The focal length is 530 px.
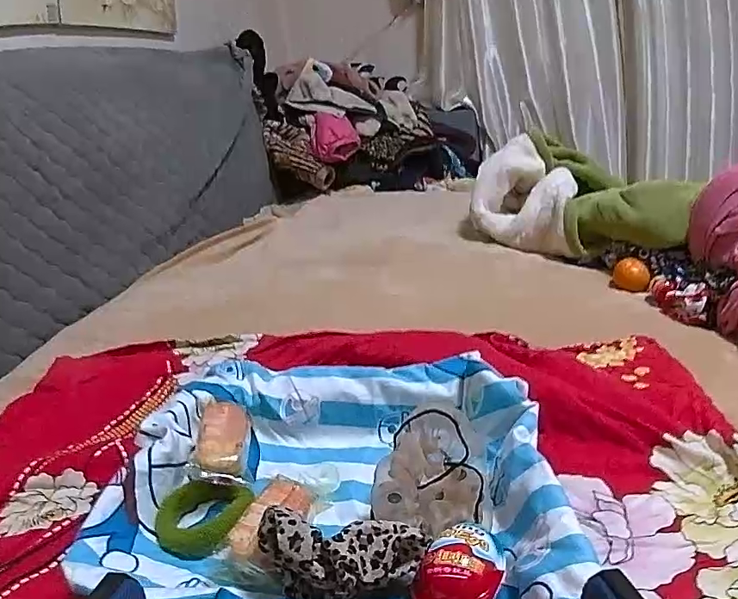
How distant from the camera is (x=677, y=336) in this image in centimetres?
62.9

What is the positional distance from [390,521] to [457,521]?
0.147 feet

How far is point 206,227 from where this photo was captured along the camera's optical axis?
4.533 ft

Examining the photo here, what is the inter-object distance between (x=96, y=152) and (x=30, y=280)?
1.141ft

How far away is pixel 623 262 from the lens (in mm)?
825

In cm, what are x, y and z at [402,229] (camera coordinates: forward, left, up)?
(121.2, -7.6, 16.3)

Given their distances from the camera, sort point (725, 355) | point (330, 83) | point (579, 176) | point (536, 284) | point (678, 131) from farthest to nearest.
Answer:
point (678, 131), point (330, 83), point (579, 176), point (536, 284), point (725, 355)

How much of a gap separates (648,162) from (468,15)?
1.103 metres

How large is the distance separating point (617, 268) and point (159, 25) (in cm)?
159.1

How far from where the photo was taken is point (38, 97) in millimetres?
873

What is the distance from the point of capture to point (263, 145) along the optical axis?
5.861 ft

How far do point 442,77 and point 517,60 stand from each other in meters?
0.376

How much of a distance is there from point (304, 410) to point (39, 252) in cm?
70.2

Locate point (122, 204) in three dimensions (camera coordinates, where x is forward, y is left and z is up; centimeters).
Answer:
(108.4, 54.0, 23.6)

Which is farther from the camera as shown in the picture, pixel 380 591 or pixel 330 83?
pixel 330 83

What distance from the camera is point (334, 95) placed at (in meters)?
1.943

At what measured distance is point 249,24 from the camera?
84.76 inches

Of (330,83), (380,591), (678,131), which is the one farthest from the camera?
(678,131)

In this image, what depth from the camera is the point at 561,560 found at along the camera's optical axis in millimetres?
250

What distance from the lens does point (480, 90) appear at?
239.6 cm

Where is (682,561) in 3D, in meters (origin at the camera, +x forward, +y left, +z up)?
(0.278, -0.215, -0.163)

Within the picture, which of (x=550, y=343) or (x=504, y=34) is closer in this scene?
(x=550, y=343)

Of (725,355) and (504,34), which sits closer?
(725,355)
